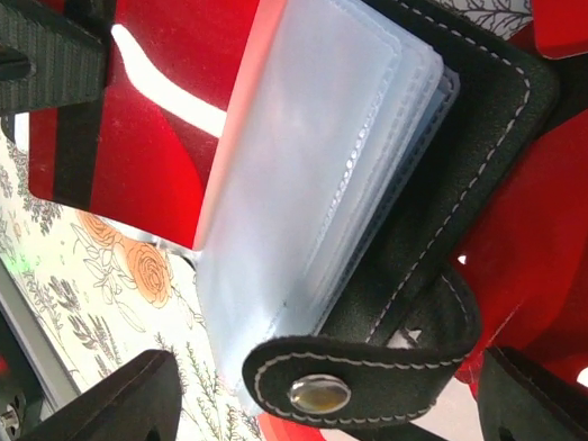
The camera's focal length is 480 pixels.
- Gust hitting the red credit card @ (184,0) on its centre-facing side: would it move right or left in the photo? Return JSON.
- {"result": "left"}
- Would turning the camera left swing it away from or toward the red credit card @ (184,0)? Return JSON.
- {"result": "toward"}
